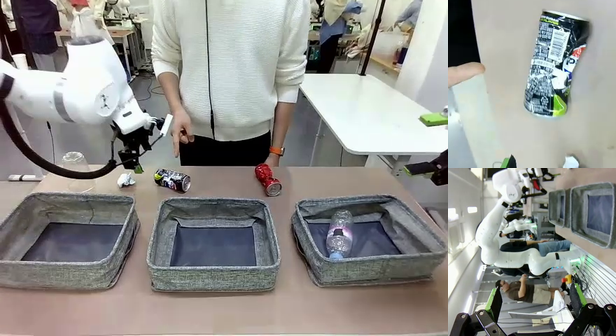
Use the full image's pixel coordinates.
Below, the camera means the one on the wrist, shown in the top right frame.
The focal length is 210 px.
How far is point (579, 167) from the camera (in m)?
0.28
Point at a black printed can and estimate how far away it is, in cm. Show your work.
Position in the image: (553, 71)
Endpoints: (546, 116), (567, 14)
Apparent size = sqrt((567 - 546)**2 + (116 - 14)**2) = 104 px
Physical size ~ 10.6 cm
Depth = focal length * physical size / apparent size = 210 * 10.6 / 104 = 21.4 cm
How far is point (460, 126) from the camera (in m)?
1.57
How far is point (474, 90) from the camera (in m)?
1.40
